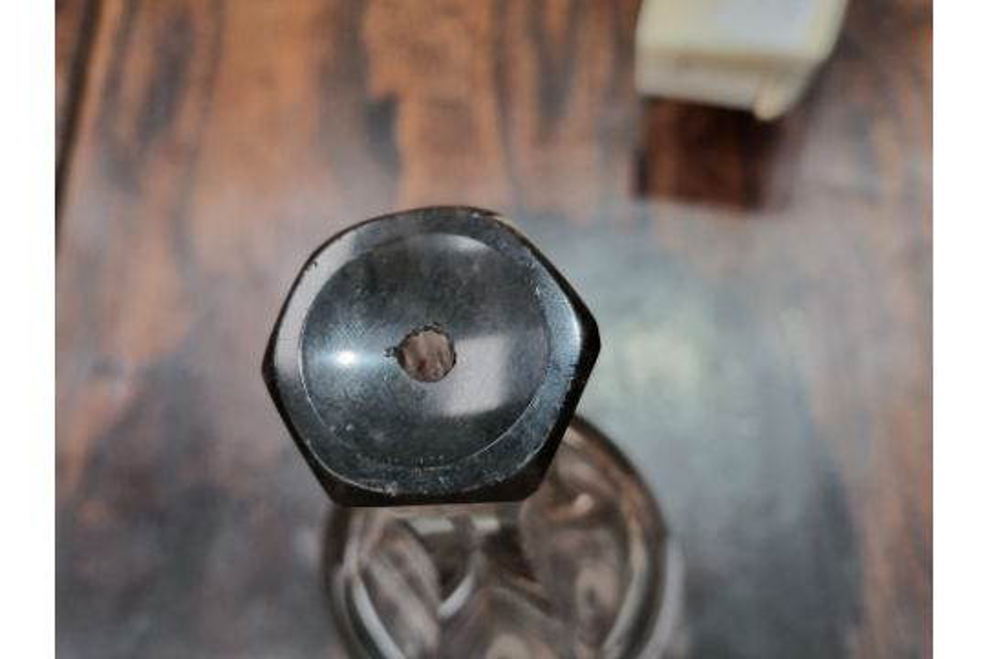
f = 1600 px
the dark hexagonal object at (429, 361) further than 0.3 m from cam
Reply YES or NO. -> NO.
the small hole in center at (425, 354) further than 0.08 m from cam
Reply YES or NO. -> YES.
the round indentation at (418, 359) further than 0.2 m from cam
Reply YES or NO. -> NO.
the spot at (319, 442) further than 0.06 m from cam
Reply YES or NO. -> YES.
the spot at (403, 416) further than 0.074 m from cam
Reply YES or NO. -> YES.
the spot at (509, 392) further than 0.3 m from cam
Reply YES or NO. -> NO.
